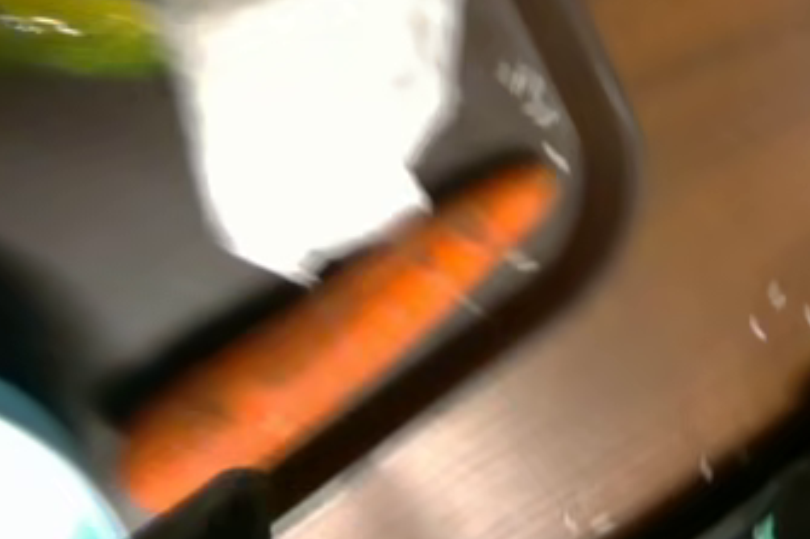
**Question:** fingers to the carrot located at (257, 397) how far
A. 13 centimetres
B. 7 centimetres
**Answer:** A. 13 centimetres

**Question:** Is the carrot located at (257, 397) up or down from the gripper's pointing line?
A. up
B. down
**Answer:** B. down

